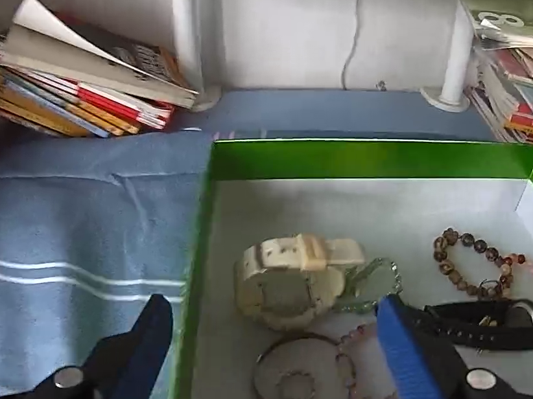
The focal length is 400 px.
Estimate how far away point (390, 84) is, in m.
0.547
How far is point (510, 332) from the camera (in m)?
0.194
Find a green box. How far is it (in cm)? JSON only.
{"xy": [260, 186], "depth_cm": 29.3}
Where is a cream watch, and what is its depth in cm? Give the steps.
Position in the image: (285, 279)
Endpoints: (235, 282), (345, 282)
Size in the image = 345 − 235 = 110 px
True size ≈ 6.4 cm
Distance = focal length × true size / size in the image = 400 × 6.4 / 110 = 23.3 cm
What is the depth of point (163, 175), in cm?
36.0
